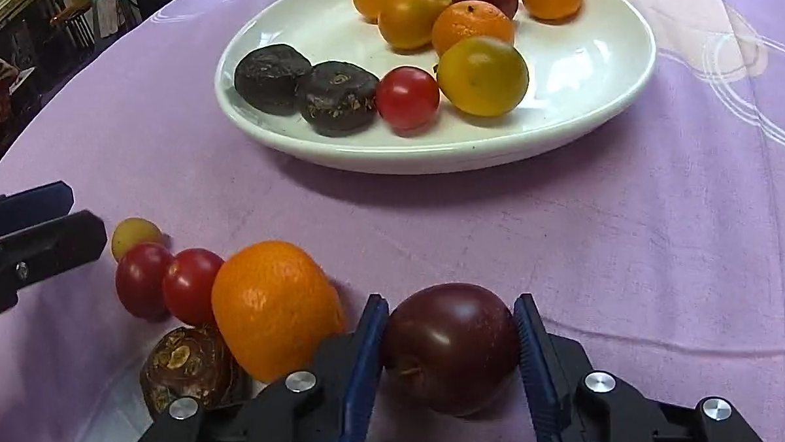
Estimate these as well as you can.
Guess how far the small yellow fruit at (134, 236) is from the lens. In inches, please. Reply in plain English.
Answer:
The small yellow fruit at (134, 236) has a depth from the camera of 5.6 in.
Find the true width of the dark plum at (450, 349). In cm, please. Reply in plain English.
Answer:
The dark plum at (450, 349) is approximately 3.6 cm in width.
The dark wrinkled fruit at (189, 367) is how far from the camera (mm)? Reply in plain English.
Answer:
The dark wrinkled fruit at (189, 367) sits 104 mm from the camera.
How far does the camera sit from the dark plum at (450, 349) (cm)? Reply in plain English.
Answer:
The dark plum at (450, 349) appears at a camera distance of 9.6 cm.
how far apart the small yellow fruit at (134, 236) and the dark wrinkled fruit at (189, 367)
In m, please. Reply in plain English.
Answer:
The small yellow fruit at (134, 236) and the dark wrinkled fruit at (189, 367) are 0.080 m apart.
